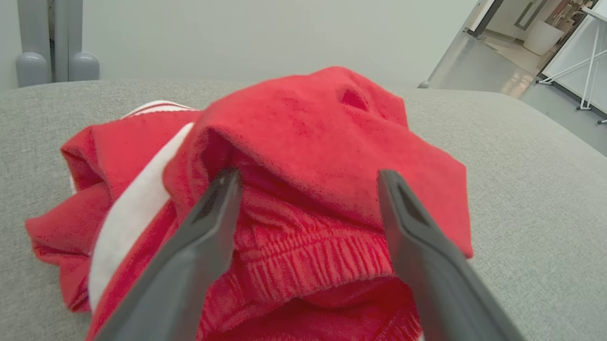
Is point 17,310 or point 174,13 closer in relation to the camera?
point 17,310

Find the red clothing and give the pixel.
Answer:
(304, 179)

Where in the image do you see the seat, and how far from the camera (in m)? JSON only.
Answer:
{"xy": [551, 236], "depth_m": 0.368}

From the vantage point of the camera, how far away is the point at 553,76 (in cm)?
330.4

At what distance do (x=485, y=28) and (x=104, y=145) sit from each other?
14.908 feet

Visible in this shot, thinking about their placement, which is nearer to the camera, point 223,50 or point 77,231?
point 77,231

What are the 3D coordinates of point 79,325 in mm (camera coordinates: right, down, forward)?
(-107, 74, 165)

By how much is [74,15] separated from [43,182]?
1.275 feet

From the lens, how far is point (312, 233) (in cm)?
11.4

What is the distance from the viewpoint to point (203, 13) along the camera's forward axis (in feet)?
1.88

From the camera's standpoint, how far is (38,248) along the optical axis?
6.19 inches

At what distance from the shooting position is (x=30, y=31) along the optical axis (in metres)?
0.46

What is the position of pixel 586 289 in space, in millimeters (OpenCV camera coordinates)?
(264, 111, 325)

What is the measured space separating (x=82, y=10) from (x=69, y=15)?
0.061ft

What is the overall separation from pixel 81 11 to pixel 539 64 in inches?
180.37

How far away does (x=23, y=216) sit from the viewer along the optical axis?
19.6 centimetres

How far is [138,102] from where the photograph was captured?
0.30 metres

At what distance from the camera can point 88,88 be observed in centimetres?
29.6
